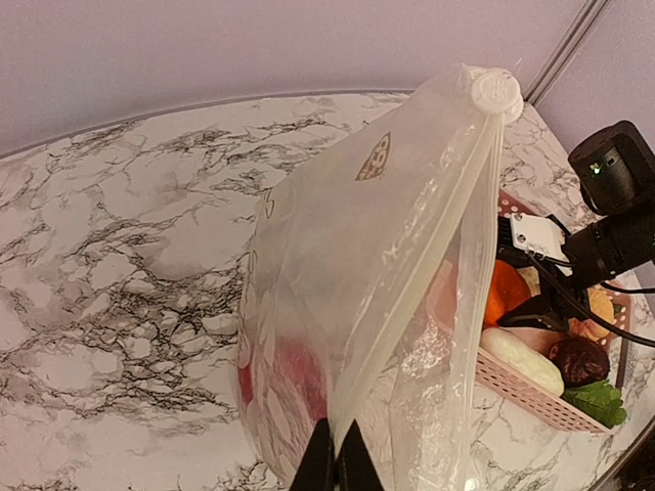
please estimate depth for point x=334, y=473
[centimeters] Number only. 7.1
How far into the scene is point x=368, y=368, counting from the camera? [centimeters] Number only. 8.3
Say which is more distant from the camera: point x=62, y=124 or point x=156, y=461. point x=62, y=124
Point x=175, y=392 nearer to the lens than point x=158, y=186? yes
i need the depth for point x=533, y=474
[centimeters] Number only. 31.0
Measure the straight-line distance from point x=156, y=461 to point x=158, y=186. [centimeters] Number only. 31.7
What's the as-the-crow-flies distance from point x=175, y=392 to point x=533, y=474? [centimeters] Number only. 41.8
